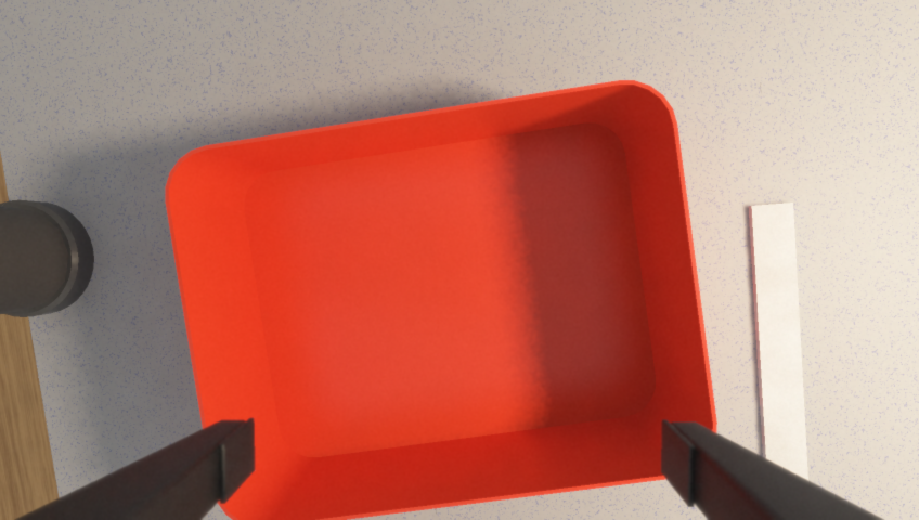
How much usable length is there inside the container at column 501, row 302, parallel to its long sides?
~29.6 cm
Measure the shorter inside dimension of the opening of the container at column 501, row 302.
~22.7 cm
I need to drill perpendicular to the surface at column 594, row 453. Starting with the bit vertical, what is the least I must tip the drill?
~90°
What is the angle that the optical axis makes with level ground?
~87°
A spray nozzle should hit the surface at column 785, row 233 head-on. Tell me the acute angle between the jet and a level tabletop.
~90°
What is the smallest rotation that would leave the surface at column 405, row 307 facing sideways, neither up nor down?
~90°
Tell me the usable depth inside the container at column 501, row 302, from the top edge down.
~10.3 cm
